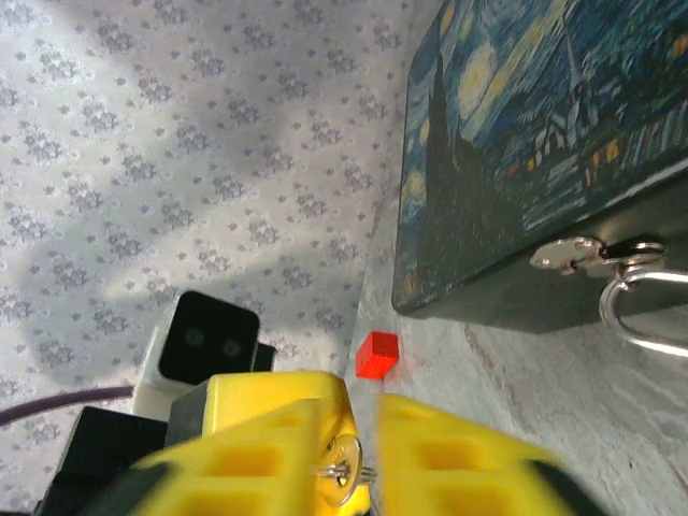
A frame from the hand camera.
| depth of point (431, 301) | 185 millimeters |
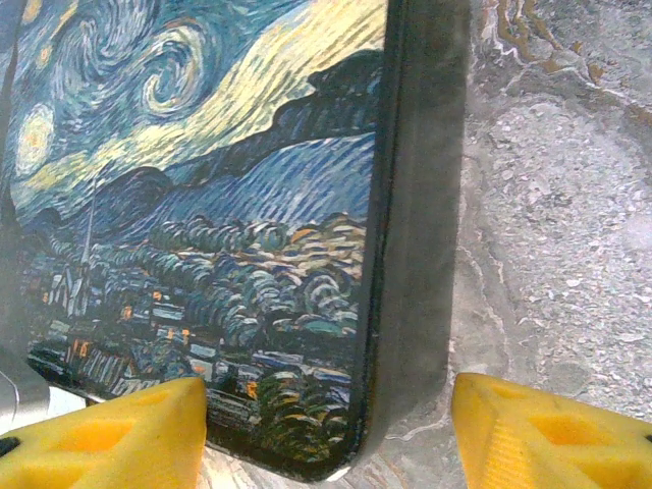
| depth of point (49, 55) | 174 millimeters |
